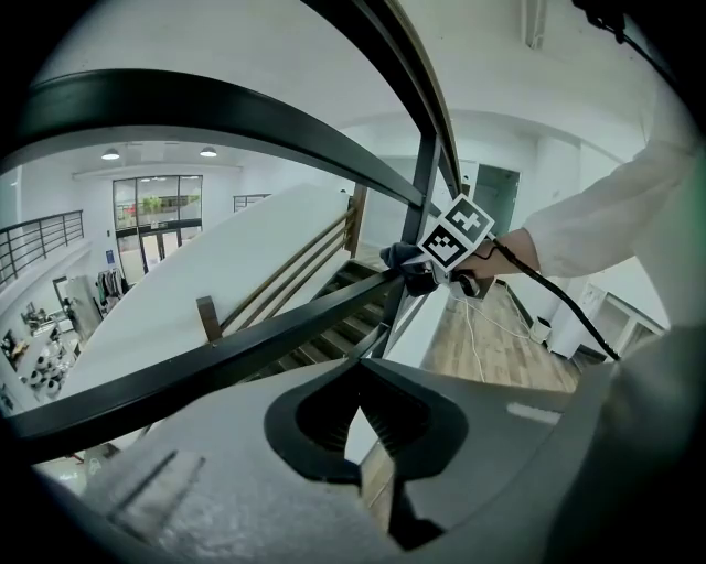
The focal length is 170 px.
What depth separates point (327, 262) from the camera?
7.331 feet

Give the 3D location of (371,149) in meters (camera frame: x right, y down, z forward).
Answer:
(0.390, -3.122, 3.520)

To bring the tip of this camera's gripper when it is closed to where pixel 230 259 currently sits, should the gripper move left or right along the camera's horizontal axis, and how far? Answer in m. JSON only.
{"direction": "left", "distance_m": 1.114}

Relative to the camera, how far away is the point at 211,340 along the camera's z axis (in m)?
1.196

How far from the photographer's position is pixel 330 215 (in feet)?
6.711

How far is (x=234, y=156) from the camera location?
15.520ft

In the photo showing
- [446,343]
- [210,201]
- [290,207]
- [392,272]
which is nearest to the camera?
[392,272]

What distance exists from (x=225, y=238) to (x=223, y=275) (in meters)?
0.334

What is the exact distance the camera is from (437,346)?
1.054 metres

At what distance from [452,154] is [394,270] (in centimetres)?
42.0

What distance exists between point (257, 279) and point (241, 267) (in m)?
0.218

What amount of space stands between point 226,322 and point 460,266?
184.5 cm

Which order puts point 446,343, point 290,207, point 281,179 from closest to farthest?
1. point 446,343
2. point 290,207
3. point 281,179

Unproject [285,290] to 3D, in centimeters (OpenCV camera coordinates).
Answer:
(-80.6, 16.4, 183.5)

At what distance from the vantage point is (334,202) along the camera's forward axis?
6.682ft

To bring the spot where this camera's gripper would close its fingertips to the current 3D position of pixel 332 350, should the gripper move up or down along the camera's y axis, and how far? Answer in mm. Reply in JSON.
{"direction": "down", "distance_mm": 760}

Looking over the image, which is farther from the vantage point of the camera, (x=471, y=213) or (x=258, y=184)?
(x=258, y=184)

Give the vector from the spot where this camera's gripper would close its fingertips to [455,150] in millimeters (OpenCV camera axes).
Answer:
(298, -440, 285)

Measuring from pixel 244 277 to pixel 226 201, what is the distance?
650.6 centimetres

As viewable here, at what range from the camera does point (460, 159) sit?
2.653 m

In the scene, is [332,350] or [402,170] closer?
[332,350]

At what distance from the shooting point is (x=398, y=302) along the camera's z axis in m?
0.425

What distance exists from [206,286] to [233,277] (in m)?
0.253

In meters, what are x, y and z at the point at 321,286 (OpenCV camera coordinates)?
(-0.467, 0.151, 2.282)

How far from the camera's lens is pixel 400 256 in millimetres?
355

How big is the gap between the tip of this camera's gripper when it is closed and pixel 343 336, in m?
1.864
